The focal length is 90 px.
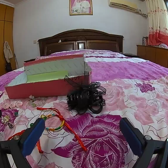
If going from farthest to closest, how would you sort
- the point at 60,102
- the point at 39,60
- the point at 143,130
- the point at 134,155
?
the point at 39,60
the point at 60,102
the point at 143,130
the point at 134,155

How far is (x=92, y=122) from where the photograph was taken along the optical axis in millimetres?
137

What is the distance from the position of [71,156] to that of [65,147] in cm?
1.6

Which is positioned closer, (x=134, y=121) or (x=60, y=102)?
(x=134, y=121)

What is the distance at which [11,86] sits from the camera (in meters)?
0.200

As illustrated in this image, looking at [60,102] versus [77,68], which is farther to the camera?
[77,68]

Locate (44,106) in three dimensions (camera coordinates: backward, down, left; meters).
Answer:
(-0.184, 0.049, 0.087)

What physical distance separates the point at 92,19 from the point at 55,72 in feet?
6.624

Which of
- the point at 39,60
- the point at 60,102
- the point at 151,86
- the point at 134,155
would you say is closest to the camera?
the point at 134,155

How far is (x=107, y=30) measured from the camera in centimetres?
181.4

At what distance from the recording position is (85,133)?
117 millimetres

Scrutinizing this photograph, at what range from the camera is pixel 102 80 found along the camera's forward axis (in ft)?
0.970

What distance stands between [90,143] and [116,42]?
219.1 centimetres

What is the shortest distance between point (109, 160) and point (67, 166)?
0.170 feet

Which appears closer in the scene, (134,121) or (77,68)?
(134,121)

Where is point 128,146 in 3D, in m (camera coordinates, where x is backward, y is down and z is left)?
(-0.090, 0.083, -0.061)

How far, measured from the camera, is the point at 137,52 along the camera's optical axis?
6.343ft

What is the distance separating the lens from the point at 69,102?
0.577 ft

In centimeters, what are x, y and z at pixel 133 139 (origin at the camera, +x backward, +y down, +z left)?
(-6.3, 5.0, -4.7)

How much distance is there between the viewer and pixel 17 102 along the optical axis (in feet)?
0.639

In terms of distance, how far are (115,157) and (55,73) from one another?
343 mm

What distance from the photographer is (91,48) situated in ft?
6.122

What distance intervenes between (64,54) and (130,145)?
1579 mm
